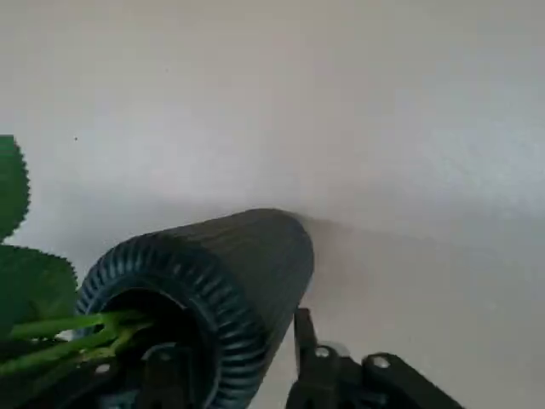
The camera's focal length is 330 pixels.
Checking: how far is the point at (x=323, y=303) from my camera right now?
31 cm.
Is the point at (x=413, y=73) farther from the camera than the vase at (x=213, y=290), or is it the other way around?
The point at (x=413, y=73).
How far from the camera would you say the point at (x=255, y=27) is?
32 cm.
